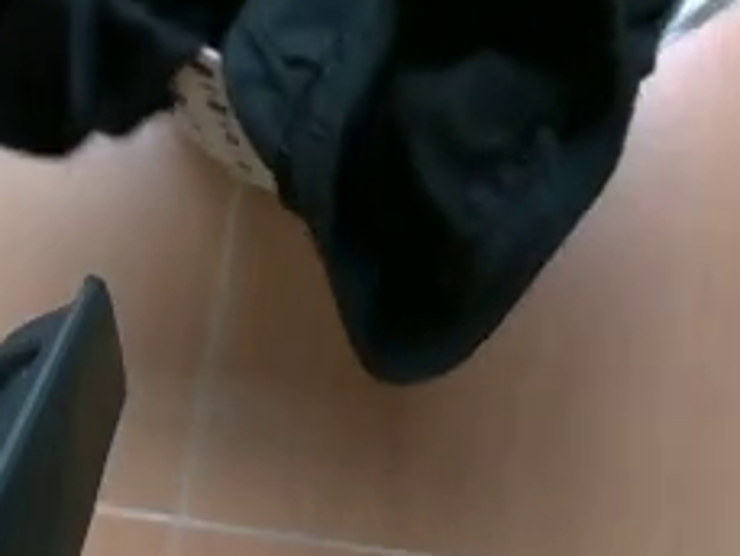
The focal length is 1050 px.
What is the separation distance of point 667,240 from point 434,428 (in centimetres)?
22.8

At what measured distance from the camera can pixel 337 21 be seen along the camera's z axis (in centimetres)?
48.1

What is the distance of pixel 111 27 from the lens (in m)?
0.512

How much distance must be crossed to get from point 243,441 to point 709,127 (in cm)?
42.8

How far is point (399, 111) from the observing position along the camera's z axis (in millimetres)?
470

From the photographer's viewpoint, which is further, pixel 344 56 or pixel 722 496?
pixel 722 496

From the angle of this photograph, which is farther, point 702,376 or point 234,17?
point 702,376

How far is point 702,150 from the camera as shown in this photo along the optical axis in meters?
0.811

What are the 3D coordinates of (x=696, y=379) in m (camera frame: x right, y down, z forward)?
(0.246, 0.076, 0.773)

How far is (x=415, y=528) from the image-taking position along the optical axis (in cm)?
75.0

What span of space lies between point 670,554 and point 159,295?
420mm

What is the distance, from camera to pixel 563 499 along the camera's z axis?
754 millimetres

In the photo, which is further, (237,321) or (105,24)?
(237,321)

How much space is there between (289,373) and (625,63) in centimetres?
40.7

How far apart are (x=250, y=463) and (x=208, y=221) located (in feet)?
0.597

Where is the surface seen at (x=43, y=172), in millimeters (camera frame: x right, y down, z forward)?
(-239, -76, 799)

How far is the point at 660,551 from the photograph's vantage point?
747 millimetres

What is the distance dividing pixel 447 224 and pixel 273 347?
0.330m

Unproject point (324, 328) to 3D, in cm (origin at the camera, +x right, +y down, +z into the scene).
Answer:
(-3.2, 3.8, 77.8)

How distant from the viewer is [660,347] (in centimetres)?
77.8

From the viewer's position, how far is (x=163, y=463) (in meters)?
0.759
